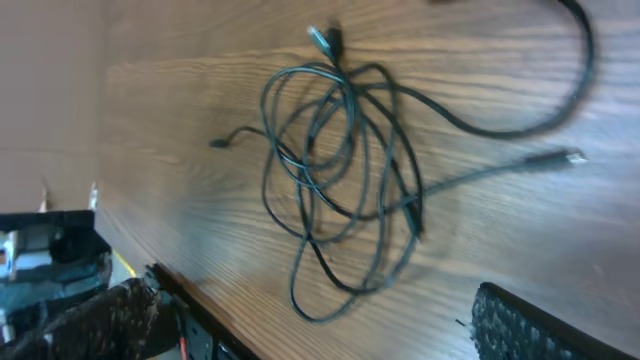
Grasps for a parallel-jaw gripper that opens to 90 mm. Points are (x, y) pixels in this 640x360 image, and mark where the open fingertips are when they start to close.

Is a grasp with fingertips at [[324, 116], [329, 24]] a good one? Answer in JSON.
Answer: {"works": true}

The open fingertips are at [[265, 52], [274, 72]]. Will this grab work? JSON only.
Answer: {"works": false, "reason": "misses"}

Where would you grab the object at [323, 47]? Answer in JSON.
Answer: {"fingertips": [[310, 84], [324, 21]]}

